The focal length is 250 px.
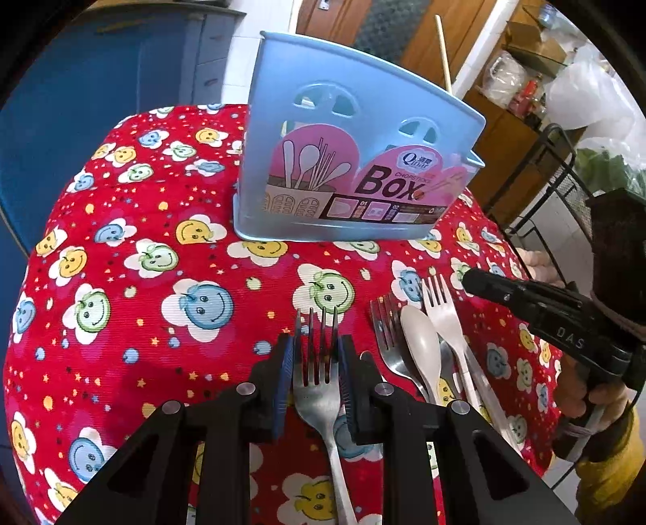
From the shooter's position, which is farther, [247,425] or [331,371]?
[331,371]

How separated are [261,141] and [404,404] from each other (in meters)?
0.14

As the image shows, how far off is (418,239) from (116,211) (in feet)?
0.92

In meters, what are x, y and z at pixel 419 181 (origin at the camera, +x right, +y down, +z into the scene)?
(0.072, -0.068, 0.158)

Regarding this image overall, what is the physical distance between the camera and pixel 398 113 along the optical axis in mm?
110

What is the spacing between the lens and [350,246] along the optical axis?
0.599ft

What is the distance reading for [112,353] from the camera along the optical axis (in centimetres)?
9.5

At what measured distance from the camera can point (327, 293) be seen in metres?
0.15

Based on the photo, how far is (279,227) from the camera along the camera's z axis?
0.17 meters

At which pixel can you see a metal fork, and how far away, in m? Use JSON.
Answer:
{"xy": [319, 384], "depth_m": 0.124}

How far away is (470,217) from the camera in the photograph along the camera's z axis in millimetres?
312

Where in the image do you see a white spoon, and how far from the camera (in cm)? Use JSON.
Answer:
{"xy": [420, 347], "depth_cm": 14.8}

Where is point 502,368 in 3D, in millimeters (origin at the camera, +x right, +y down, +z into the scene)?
(167, 83, 169)

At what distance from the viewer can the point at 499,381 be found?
16.1 centimetres

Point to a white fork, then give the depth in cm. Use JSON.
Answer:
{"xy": [442, 319], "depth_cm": 17.3}

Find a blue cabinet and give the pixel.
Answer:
[101,101]

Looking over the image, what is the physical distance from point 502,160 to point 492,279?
0.90 m

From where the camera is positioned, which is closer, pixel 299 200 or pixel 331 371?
pixel 331 371

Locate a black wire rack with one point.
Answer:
(561, 182)

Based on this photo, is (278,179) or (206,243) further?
(206,243)

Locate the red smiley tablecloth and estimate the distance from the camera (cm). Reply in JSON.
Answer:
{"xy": [133, 283], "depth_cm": 11.9}

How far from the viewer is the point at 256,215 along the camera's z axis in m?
0.16

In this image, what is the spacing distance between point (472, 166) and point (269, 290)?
183 mm
